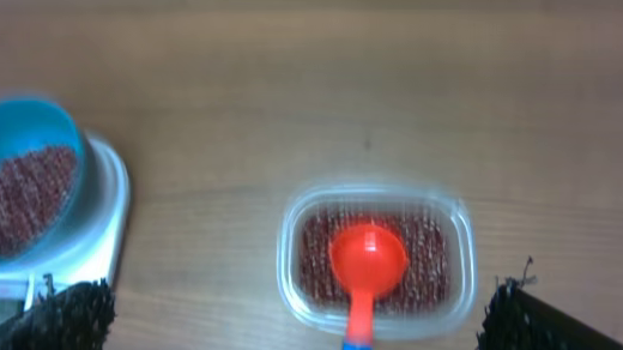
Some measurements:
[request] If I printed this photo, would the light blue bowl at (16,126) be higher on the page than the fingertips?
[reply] Yes.
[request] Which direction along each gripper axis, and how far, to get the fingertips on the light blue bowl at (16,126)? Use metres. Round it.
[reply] Move the gripper 0.30 m to the left, 0.06 m down and 0.30 m forward.
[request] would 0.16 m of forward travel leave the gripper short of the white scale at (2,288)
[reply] Yes
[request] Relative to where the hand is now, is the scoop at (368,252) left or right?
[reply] Right for the scoop at (368,252).
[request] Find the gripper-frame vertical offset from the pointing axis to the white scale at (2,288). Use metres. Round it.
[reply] The gripper's vertical error to the white scale at (2,288), expressed in its own frame, is 0.21 m down.
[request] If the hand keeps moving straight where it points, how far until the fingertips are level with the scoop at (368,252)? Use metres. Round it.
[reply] Something like 0.21 m.
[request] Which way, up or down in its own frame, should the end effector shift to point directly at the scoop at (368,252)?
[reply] In the gripper's frame, pointing straight at the scoop at (368,252) requires the gripper to move down.
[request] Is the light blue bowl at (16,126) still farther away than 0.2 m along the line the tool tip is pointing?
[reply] Yes
